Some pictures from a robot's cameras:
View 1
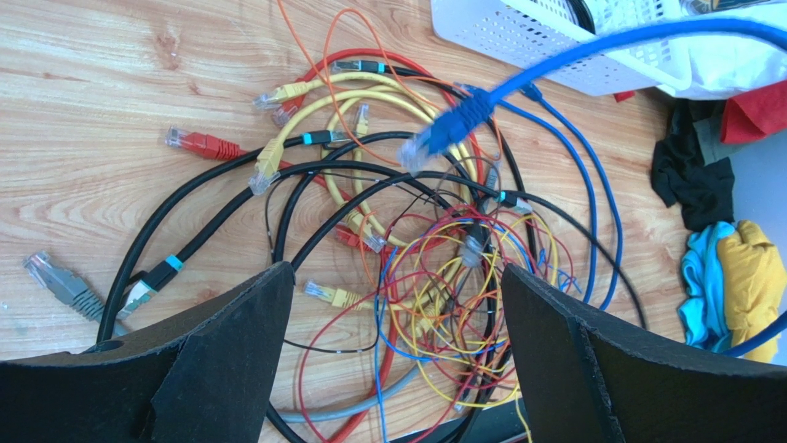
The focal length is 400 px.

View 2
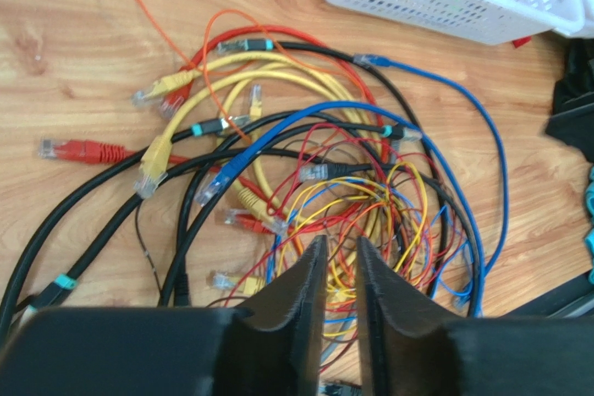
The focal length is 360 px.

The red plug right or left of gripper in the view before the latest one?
Left.
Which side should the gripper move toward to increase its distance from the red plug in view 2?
Right.
